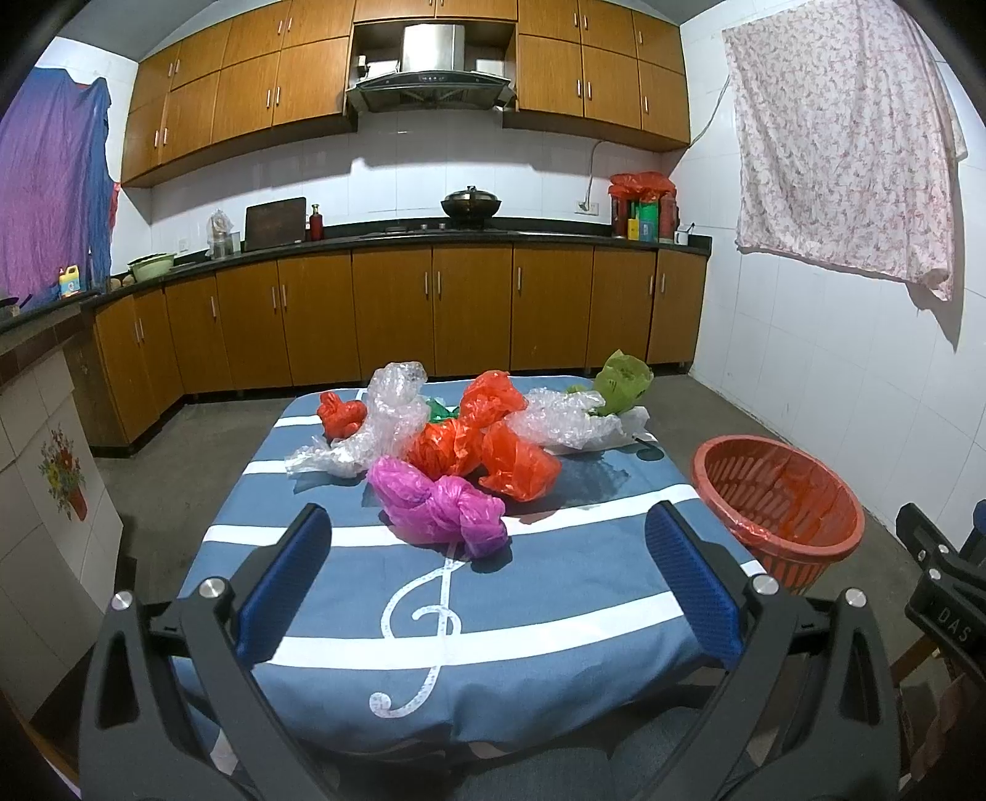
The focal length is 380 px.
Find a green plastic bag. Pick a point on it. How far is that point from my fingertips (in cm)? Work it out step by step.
Where the fingertips would meet: at (491, 502), depth ≈ 13.1 cm
Green plastic bag: at (623, 379), depth ≈ 45.6 cm
Forward = object depth - fingertip depth = 45.6 - 13.1 = 32.5 cm
Right of the fingertips ≈ 16.5 cm
Down from the fingertips ≈ -6.5 cm
Distance = √(forward² + right² + down²) = √(32.5² + 16.5² + (-6.5)²) = 37.0 cm
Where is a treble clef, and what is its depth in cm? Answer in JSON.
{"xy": [445, 648], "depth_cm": 22.7}
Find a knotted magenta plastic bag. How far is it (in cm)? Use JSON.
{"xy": [441, 506], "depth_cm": 30.3}
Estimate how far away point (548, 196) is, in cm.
207.7
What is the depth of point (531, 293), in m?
1.78
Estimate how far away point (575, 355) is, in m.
1.96
